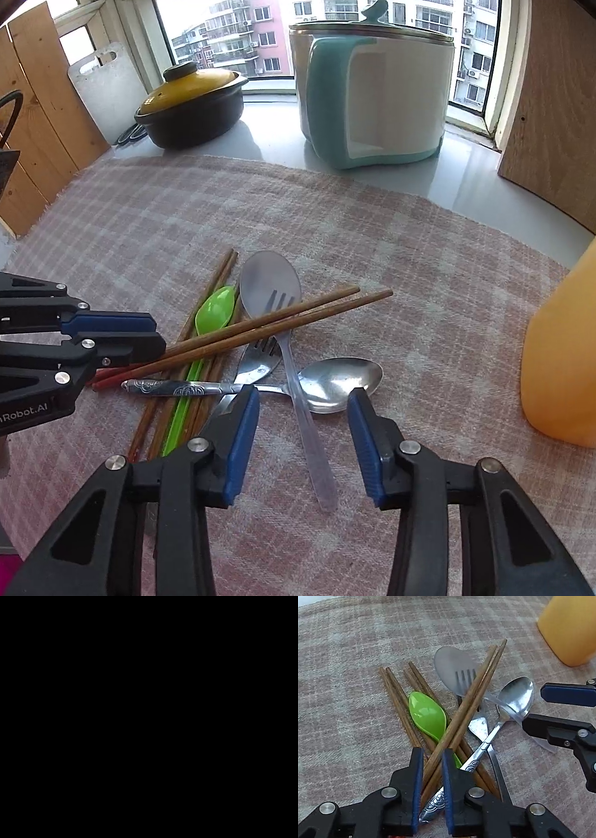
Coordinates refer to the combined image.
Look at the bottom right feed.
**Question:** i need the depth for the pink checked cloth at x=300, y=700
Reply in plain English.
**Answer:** Maybe 13.6 centimetres.

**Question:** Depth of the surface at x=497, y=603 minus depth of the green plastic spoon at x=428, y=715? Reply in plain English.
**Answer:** The surface at x=497, y=603 sits 9.9 centimetres further back.

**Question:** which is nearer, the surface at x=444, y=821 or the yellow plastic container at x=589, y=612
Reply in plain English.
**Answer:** The surface at x=444, y=821 is in front.

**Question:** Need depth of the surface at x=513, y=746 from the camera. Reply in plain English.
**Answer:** 17.7 centimetres, roughly.

